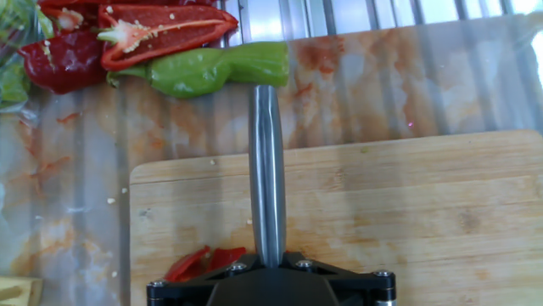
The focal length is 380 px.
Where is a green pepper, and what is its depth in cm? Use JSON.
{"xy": [189, 73], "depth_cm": 32.8}
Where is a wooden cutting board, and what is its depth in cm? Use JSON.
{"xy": [421, 207], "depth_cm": 30.3}
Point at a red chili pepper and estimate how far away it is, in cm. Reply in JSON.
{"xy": [63, 68], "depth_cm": 32.5}
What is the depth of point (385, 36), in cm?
35.2
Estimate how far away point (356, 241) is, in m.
0.301
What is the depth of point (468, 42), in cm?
34.6
